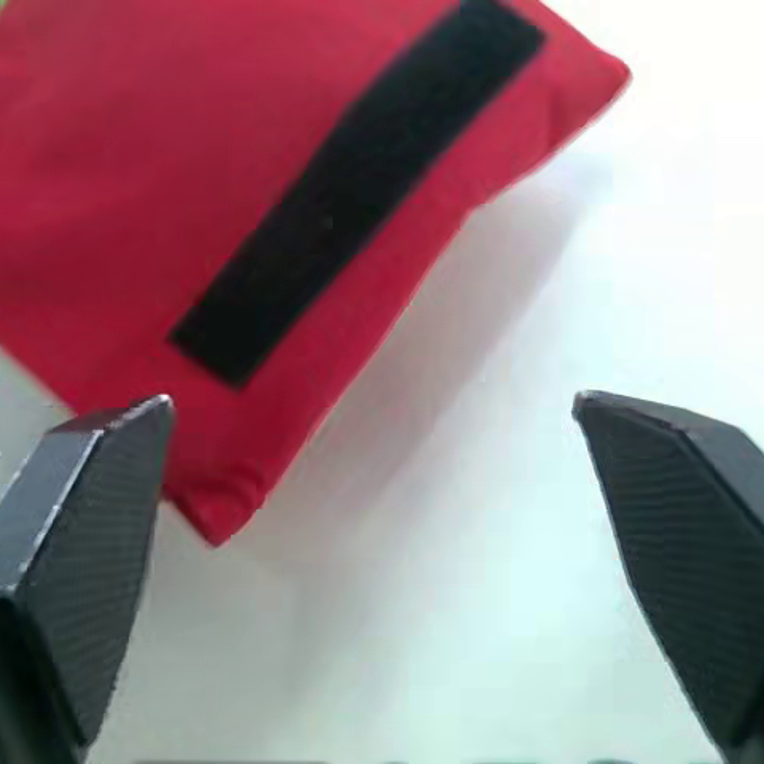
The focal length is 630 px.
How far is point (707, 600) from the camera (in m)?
0.07
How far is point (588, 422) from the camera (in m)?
0.10
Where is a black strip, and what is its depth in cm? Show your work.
Location: (428, 94)
Opposite edges: (317, 152), (389, 215)
Size in the image = sqrt((389 - 317)^2 + (215 - 152)^2) = 96 px
True size: about 2.2 cm
Depth = focal length * true size / size in the image = 630 * 2.2 / 96 = 14.4 cm
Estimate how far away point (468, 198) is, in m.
0.15
